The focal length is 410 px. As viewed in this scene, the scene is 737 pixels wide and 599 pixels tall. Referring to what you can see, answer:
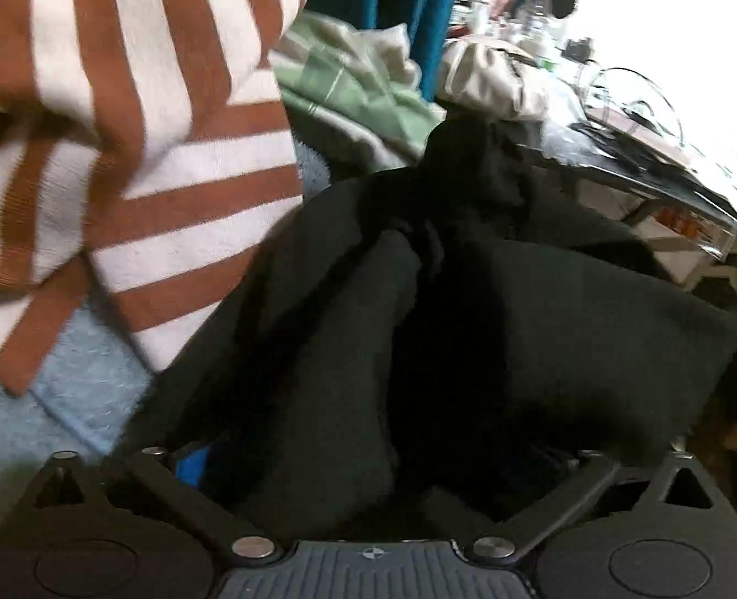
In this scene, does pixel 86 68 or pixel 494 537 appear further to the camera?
pixel 86 68

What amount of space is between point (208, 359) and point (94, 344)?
0.165ft

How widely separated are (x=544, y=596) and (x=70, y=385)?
0.169 meters

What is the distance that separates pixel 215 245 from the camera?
158mm

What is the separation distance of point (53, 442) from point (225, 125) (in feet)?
0.489

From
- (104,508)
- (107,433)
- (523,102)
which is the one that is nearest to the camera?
(104,508)

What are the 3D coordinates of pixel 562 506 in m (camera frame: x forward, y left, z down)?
(0.066, -0.038, 0.040)

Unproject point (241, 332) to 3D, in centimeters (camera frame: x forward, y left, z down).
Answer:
(15.9, 5.1, 1.3)

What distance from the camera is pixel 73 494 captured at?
2.60 inches

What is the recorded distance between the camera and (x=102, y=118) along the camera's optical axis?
92mm

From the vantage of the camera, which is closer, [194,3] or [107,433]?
[194,3]

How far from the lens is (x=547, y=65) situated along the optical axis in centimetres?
69.8

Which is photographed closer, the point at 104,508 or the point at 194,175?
the point at 104,508

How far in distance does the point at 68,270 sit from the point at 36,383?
4.8 cm

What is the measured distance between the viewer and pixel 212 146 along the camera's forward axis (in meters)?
0.150

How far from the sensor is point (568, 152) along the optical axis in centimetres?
49.9

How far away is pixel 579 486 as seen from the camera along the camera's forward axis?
0.072 metres

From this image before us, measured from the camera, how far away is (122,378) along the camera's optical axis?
0.144m

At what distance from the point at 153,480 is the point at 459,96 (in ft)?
1.947

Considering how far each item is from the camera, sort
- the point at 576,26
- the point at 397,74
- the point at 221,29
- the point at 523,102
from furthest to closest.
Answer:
1. the point at 576,26
2. the point at 523,102
3. the point at 397,74
4. the point at 221,29

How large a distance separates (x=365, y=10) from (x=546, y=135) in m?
0.338

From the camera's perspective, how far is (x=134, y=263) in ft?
0.449

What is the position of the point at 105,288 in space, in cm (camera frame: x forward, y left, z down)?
(13.3, 9.9, -0.6)
